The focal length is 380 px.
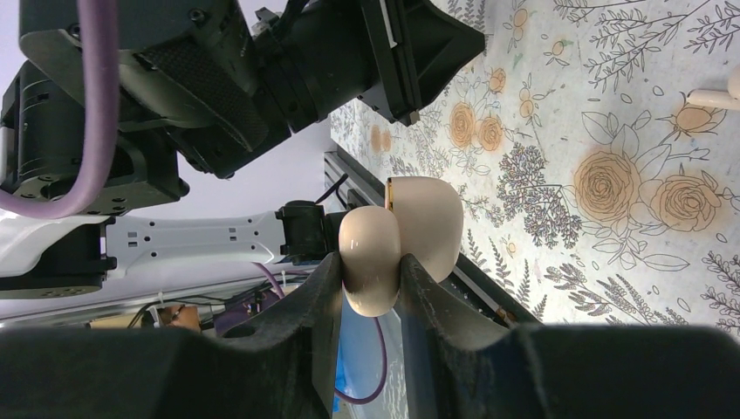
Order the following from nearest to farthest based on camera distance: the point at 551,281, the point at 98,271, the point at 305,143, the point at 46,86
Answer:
1. the point at 46,86
2. the point at 551,281
3. the point at 98,271
4. the point at 305,143

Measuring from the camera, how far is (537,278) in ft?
0.872

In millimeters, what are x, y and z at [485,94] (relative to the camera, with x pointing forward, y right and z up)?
(296, 88, 94)

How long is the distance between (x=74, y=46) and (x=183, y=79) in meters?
0.034

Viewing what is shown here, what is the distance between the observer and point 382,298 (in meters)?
0.135

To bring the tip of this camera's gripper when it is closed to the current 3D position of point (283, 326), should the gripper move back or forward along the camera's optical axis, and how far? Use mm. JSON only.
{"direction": "back", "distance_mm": 74}

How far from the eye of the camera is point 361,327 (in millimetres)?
688

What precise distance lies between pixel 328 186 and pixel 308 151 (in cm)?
8.8

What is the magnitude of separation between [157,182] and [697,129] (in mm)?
259

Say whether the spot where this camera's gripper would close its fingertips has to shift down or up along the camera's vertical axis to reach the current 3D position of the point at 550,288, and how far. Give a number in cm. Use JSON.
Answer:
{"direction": "down", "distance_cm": 3.2}

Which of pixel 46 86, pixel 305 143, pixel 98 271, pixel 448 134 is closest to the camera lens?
pixel 46 86

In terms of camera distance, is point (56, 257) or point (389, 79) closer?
point (389, 79)

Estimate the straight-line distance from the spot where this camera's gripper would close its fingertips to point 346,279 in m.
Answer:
0.018

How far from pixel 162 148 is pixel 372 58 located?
0.124 meters

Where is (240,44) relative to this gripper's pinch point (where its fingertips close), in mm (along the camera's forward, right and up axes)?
(2, -53, 87)

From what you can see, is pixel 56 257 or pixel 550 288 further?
pixel 56 257

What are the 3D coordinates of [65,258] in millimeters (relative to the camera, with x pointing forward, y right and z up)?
(362, -299, -44)

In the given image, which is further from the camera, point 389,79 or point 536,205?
point 536,205

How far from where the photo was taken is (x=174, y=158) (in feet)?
0.693

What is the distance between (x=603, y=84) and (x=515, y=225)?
0.113 m

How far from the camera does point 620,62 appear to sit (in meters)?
0.192

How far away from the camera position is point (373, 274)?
130 millimetres

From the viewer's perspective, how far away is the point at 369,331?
65.1 centimetres

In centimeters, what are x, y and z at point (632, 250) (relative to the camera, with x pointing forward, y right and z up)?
(19.8, 13.7, -1.9)

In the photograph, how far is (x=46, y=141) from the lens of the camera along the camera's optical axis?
17.5 centimetres

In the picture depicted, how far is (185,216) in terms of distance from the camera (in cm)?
78.1

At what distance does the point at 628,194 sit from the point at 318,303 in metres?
0.183
